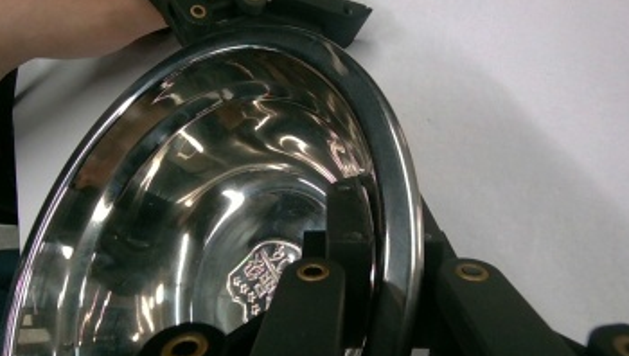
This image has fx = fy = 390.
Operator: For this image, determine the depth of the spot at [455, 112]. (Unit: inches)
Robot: about 5.6 in
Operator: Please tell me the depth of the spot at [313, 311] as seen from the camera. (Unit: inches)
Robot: about 2.4 in
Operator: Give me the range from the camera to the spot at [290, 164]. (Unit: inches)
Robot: about 5.8 in
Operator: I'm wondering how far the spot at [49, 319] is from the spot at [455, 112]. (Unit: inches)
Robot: about 6.5 in
